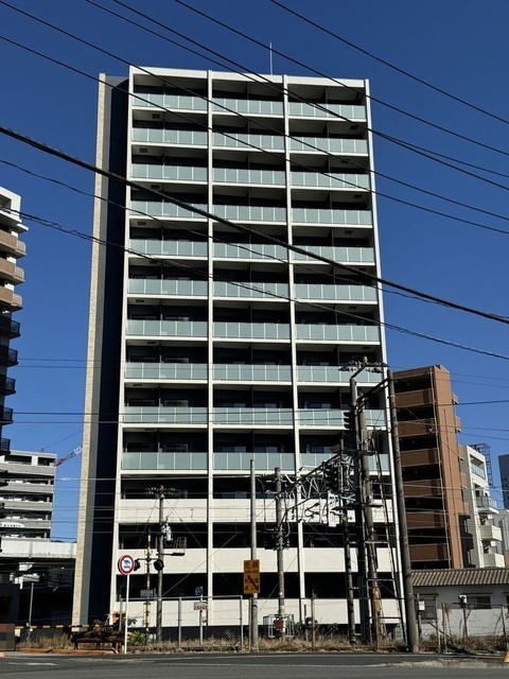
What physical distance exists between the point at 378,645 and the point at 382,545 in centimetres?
2712

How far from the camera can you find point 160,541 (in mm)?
38812

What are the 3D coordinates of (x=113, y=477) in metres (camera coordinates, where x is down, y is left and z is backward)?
(8.58, 8.71, -47.03)

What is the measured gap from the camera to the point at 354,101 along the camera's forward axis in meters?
56.4

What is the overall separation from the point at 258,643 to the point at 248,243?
32.1 m

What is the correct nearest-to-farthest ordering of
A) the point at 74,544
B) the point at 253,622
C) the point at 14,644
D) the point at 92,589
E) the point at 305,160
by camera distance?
1. the point at 253,622
2. the point at 14,644
3. the point at 92,589
4. the point at 305,160
5. the point at 74,544

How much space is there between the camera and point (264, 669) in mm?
15602

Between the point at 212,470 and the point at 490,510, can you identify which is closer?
the point at 212,470

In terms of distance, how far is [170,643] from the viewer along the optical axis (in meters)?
28.1

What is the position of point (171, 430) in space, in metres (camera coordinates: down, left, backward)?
(5.71, 5.24, -47.78)

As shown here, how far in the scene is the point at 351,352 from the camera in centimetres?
5175

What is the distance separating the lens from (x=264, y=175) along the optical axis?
174ft

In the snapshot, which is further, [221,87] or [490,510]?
[490,510]

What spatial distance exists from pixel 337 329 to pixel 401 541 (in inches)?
1094

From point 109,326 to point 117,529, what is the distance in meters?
13.8

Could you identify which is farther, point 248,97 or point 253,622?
point 248,97

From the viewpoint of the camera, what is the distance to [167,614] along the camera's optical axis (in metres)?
43.3

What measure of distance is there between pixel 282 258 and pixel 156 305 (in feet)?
29.5

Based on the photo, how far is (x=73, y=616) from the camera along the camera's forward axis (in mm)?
44312

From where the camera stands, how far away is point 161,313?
50500 mm

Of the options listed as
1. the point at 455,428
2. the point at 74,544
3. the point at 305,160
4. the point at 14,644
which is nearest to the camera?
the point at 14,644

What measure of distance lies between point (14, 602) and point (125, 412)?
2344 centimetres

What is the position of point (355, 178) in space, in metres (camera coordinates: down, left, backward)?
(-11.41, -7.19, -53.88)
